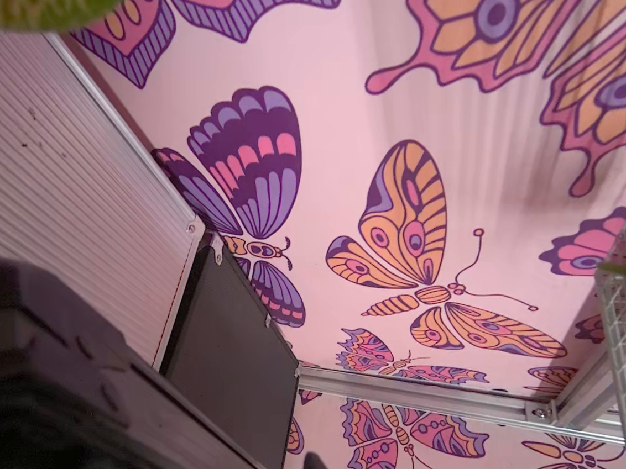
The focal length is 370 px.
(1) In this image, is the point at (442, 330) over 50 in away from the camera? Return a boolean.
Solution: False
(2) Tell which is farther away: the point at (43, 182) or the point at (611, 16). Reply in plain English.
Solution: Measured from the camera, the farther of the point at (43, 182) and the point at (611, 16) is the point at (611, 16).
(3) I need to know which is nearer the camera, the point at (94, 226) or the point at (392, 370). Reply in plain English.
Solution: Of the point at (94, 226) and the point at (392, 370), the lower depth value goes to the point at (94, 226).
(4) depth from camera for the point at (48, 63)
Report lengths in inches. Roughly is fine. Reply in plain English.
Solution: Relative to the camera, the point at (48, 63) sits at a depth of 7 in.
